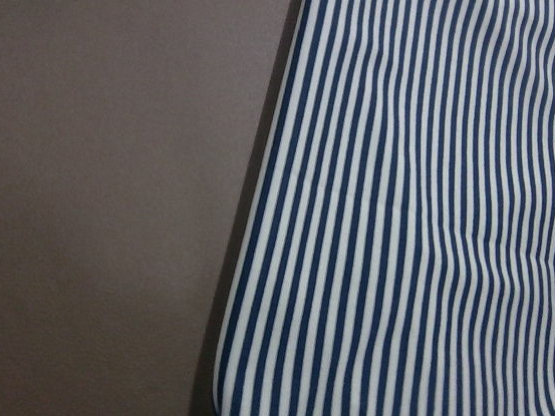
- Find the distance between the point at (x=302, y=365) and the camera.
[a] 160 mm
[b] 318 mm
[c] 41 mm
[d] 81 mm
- [a] 160 mm
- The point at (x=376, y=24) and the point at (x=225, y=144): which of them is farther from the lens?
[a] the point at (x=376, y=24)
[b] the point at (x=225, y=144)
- [a] the point at (x=376, y=24)
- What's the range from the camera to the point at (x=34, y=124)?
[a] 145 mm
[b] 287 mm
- [a] 145 mm
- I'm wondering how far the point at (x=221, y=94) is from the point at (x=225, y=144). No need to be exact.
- 19 mm.
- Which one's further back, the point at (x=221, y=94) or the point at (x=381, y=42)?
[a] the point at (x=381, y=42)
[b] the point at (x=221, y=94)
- [a] the point at (x=381, y=42)
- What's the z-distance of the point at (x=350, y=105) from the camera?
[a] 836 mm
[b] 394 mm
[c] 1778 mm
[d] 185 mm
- [d] 185 mm
